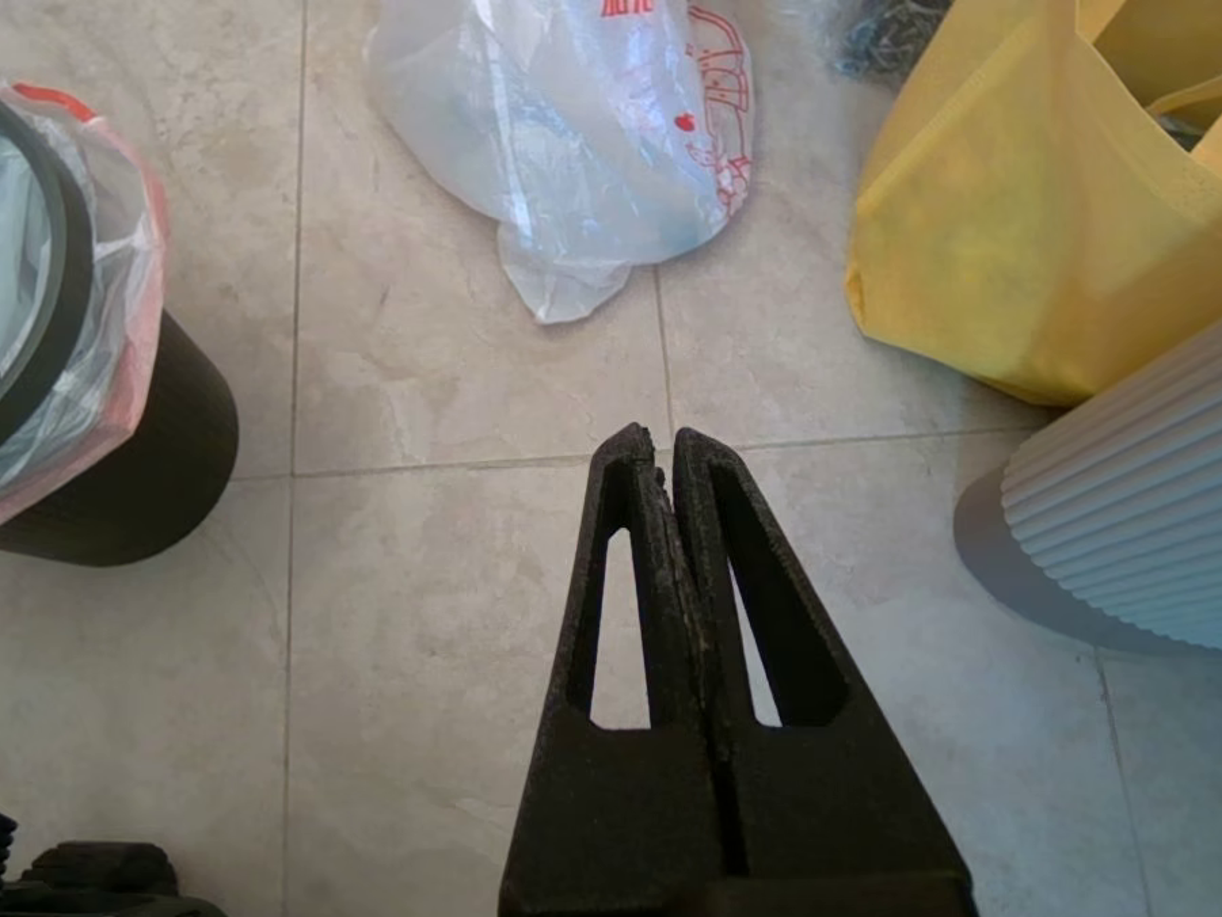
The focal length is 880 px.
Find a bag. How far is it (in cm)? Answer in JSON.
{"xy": [570, 106], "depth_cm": 64.4}
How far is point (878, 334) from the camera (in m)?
0.692
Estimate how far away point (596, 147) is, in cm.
65.1
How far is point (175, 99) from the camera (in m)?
0.793
